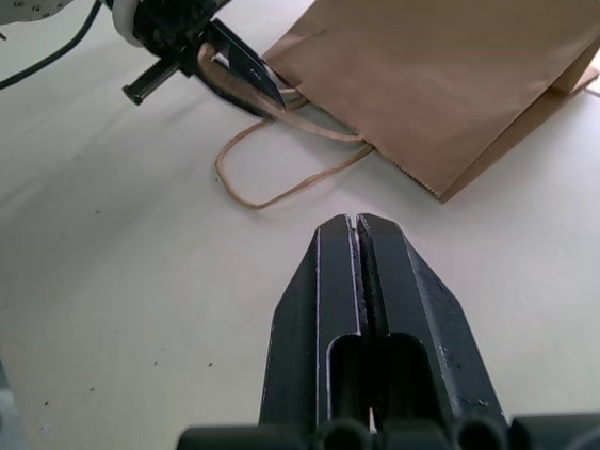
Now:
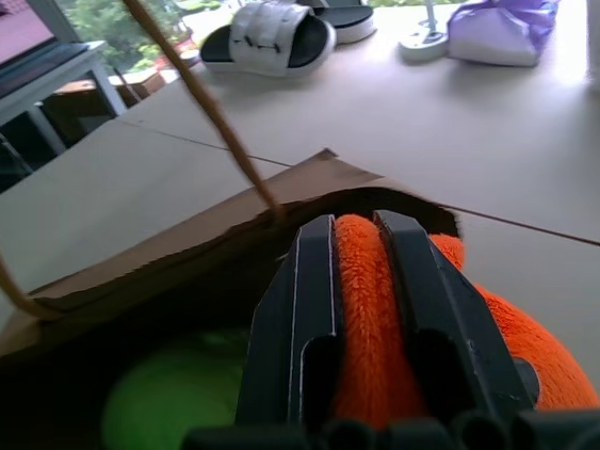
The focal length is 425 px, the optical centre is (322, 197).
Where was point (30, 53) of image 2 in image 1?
out of view
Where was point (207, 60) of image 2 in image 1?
out of view
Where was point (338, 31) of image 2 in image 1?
out of view
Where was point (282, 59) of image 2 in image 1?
out of view
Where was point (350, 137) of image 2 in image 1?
out of view
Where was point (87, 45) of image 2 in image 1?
out of view
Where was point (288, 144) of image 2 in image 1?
out of view
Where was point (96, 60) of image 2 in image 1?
out of view
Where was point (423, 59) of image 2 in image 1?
out of view
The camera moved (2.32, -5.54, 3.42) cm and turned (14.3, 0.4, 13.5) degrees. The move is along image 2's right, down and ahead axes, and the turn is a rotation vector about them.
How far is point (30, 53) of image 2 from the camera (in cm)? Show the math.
Same point in image 1: out of view, so can't triangulate
Depth ~ 95.0 cm
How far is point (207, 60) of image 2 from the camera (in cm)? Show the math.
Same point in image 1: out of view, so can't triangulate
Depth ~ 65.2 cm
